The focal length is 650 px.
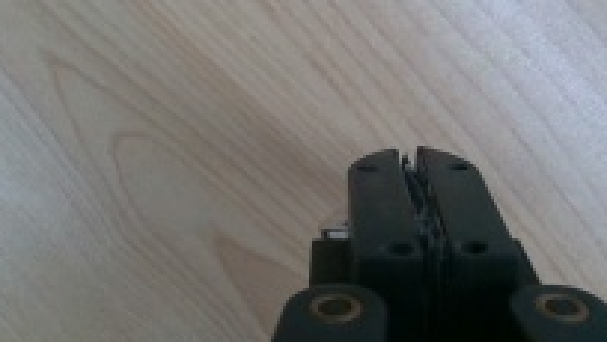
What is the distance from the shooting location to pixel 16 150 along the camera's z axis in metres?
0.20

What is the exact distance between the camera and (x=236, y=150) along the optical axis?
190 millimetres

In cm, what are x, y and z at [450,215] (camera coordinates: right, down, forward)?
(2.1, 0.6, 9.0)

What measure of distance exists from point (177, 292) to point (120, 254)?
0.02 meters

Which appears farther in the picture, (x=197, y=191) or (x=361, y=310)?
(x=197, y=191)

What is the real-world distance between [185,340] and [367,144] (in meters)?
0.08

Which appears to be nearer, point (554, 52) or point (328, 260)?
point (328, 260)

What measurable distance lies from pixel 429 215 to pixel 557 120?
4.05 inches

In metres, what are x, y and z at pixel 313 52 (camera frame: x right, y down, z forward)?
(0.003, -0.034, 0.185)

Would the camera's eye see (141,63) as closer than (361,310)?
No

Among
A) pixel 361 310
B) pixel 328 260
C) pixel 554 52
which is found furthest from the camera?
pixel 554 52

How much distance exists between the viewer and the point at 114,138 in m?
0.19

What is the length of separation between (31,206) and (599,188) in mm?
167

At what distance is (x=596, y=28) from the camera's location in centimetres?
17.6

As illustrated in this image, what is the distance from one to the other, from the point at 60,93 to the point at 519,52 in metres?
0.13

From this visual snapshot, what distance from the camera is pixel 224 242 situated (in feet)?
0.64

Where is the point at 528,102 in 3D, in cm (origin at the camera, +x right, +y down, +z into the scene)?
(6.4, -2.0, 18.0)

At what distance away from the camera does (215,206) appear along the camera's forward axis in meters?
0.19

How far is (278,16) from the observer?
0.18 m

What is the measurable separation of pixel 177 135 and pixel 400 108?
65 millimetres

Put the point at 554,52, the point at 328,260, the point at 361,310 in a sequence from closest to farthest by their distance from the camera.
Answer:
the point at 361,310
the point at 328,260
the point at 554,52

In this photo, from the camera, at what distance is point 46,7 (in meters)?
0.19

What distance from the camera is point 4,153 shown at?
0.20m
